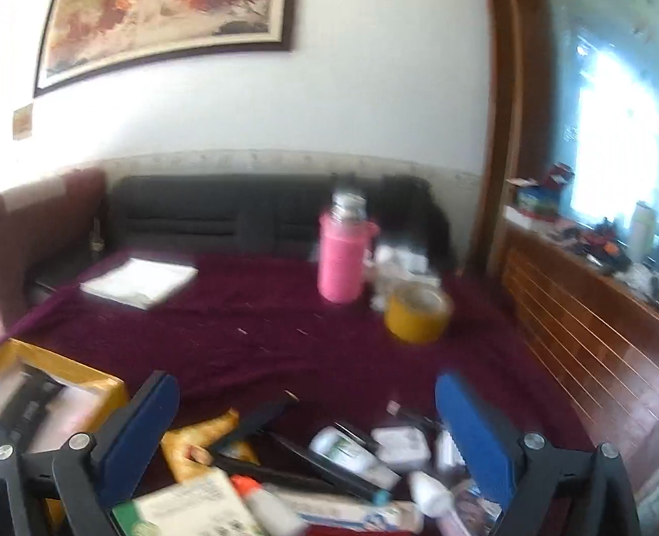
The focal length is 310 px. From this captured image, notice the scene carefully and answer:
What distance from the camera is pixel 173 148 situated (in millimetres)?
1537

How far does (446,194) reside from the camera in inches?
67.67

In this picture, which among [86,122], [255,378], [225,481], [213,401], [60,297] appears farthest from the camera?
[86,122]

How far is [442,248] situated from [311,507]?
59.78 inches

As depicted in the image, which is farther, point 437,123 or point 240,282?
point 437,123

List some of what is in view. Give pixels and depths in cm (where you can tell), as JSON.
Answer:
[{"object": "tissue pack", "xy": [193, 528], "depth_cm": 13.7}, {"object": "wooden cabinet", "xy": [602, 339]}, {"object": "yellow tape roll", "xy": [416, 313], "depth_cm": 45.3}, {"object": "pink bottle", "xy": [341, 257], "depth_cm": 52.4}, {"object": "black sofa", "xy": [219, 216], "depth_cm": 144.4}]

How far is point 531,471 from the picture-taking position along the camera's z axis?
52 mm

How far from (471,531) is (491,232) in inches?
63.55

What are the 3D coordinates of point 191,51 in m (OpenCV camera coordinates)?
(-0.729, -1.217, 1.316)

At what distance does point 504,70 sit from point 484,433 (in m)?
1.828

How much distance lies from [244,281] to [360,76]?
4.670 ft

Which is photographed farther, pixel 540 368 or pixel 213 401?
pixel 540 368

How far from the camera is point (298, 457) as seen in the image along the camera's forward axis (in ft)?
0.786

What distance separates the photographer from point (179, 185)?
1.444 m

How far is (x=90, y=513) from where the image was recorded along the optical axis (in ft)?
0.109

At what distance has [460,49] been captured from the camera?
1.398m

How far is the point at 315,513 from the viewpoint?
0.616 ft

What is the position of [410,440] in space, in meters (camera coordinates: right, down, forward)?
(0.079, 0.160, 0.258)
